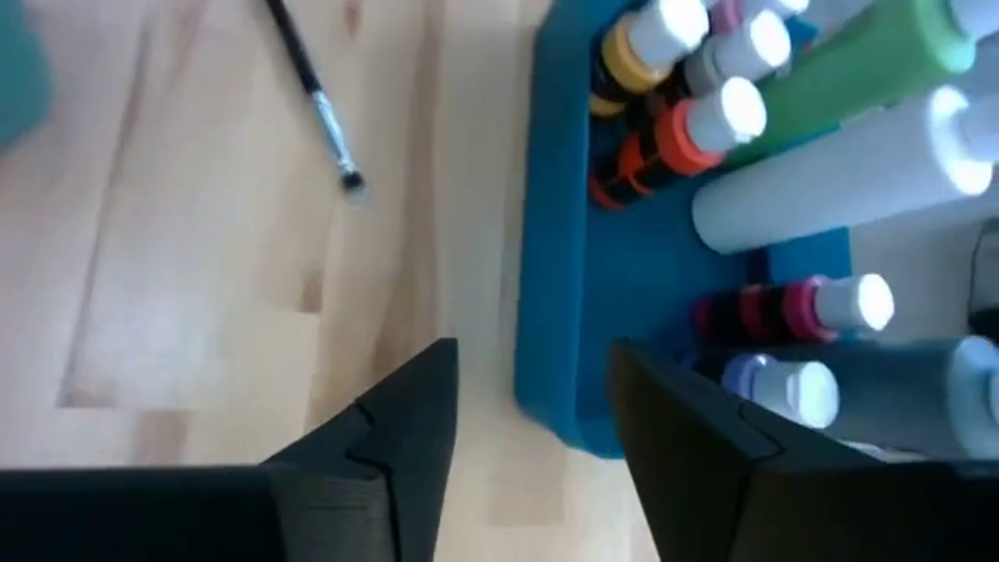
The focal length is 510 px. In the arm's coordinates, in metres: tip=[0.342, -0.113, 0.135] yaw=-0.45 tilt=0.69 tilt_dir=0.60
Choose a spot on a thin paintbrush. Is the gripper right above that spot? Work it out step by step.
Thin paintbrush: at (351, 181)
Where the gripper would land: (402, 379)
Gap right in the image ≈ -0.031 m
Gap up in the image ≈ 0.091 m
Image right, in the arm's axes = (cos(yaw), sin(yaw)) = (cos(-0.45), sin(-0.45)) = (0.900, -0.435)
Image up, in the arm's axes = (-sin(yaw), cos(yaw)) = (0.435, 0.900)
Move = gap right × image right + gap up × image up = -0.031 × (0.900, -0.435) + 0.091 × (0.435, 0.900) = (0.012, 0.095) m
Goal = tip + move = (0.342, -0.113) + (0.012, 0.095) = (0.354, -0.018) m
Length of the move = √(0.012² + 0.095²) = 0.096 m
Lined up (within 0.02 m)? 0.096 ≥ 0.02, so no
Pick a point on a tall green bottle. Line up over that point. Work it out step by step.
Tall green bottle: at (899, 49)
Where the gripper would land: (402, 379)
Gap right in the image ≈ 0.195 m
Gap up in the image ≈ 0.146 m
Image right, in the arm's axes = (cos(yaw), sin(yaw)) = (cos(-0.45), sin(-0.45)) = (0.900, -0.435)
Image up, in the arm's axes = (-sin(yaw), cos(yaw)) = (0.435, 0.900)
Move = gap right × image right + gap up × image up = 0.195 × (0.900, -0.435) + 0.146 × (0.435, 0.900) = (0.239, 0.047) m
Goal = tip + move = (0.342, -0.113) + (0.239, 0.047) = (0.581, -0.066) m
Length of the move = √(0.239² + 0.047²) = 0.244 m
Lined up to begin with (within 0.02 m)? 0.244 ≥ 0.02, so no
